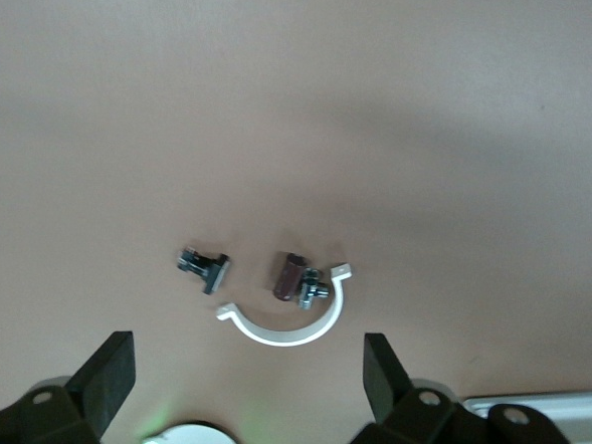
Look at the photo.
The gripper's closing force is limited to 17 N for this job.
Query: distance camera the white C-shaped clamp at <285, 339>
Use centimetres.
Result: 57.8
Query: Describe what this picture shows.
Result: A few small parts, including a white curved piece, a dark brown cylinder and small dark fittings, lie on a plain beige surface, with black gripper fingers at the bottom of the view.
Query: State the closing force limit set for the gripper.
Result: 17 N
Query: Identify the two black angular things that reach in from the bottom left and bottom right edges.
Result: They are the fingers of the gripper.
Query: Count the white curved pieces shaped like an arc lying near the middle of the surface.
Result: There is one white curved piece.
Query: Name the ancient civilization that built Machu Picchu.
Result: The Inca
